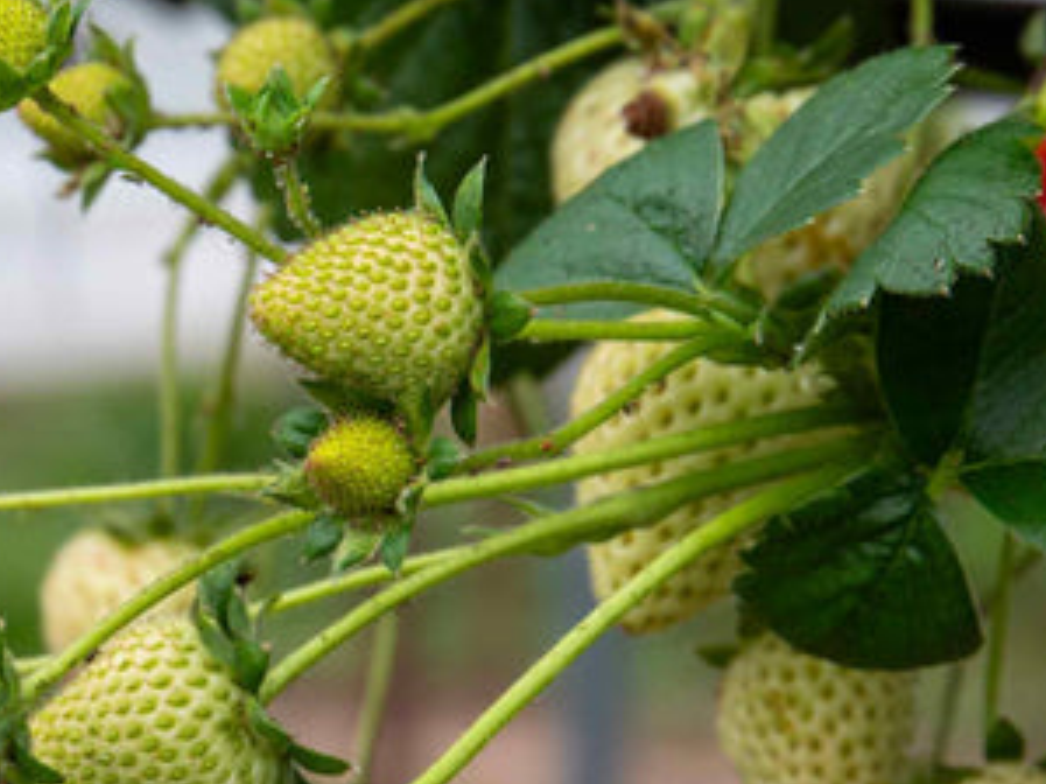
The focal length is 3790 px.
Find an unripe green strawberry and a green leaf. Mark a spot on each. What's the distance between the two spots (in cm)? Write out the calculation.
Unripe green strawberry: at (673, 418), depth ~ 48.7 cm
Green leaf: at (564, 1), depth ~ 60.8 cm
Offset across the image ~ 6.7 cm
Depth offset = 60.8 - 48.7 = 12.1 cm
Distance = sqrt(offset across the image**2 + depth offset**2) = sqrt(6.7**2 + 12.1**2) = 13.8 cm
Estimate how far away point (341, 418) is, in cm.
42.0
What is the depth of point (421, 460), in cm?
41.8
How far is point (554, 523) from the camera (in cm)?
45.0
